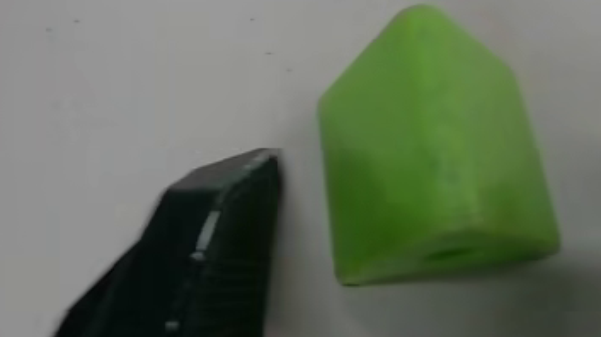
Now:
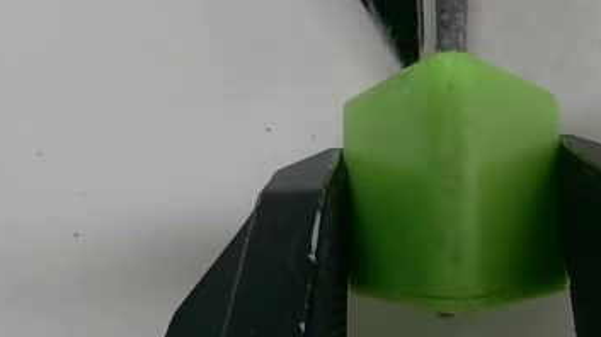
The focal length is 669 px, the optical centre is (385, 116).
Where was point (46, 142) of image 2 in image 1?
[57, 20]
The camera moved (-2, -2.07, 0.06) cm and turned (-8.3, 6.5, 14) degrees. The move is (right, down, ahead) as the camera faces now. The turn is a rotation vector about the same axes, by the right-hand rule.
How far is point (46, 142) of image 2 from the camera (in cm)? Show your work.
In image 1: (57, 20)
Lens distortion: small
With the camera's turn undone = (57, 20) rotated by (8.3, -6.5, -14) degrees = (-80, 10)
Disparity in y = 10 − 142 = -132 px
Pixels from centre = 10 − 116 = -106 px
Depth = (focal length × move down − pixels from centre × move ahead) / disparity = (669 × (-2.07) − (-106) × 0.06) / (-132) = (-1384.83 − (-6.36)) / (-132) = -1378.47 / (-132) = 10.4 cm
